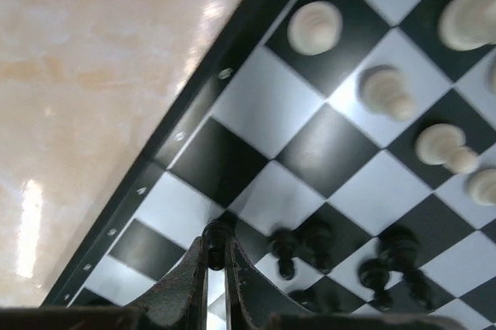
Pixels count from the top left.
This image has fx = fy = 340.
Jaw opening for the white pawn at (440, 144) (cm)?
2.1 cm.
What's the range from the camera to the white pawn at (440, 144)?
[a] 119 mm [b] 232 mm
[a]
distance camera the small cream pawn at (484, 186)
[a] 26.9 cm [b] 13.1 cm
[b]
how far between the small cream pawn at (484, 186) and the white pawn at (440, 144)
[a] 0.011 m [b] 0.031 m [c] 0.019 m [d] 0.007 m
[b]
